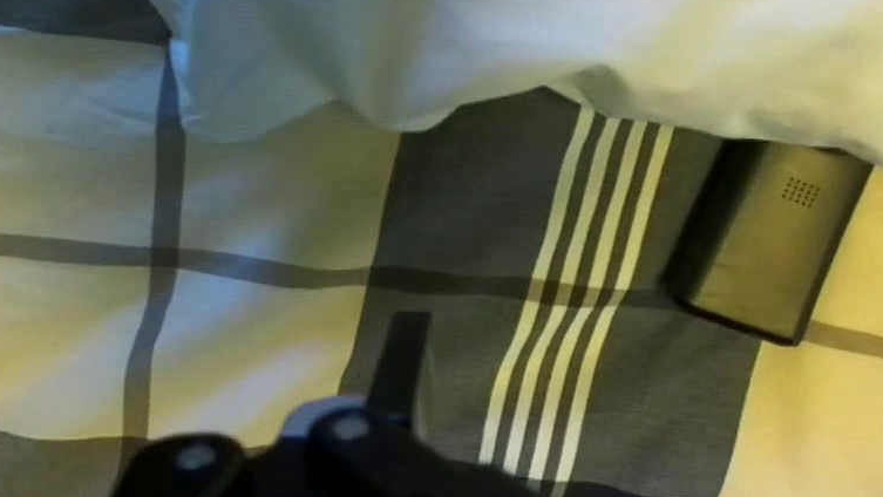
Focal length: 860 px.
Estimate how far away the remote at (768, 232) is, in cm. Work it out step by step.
True size ≈ 5.3 cm
Edges: (694, 202), (833, 259)
Apparent size = √((833 - 694)² + (259 - 202)²) = 150 px
Depth = focal length · true size / apparent size = 860 · 5.3 / 150 = 30.4 cm
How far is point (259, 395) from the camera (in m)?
0.33
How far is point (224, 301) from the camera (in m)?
0.32
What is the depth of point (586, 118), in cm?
29.9
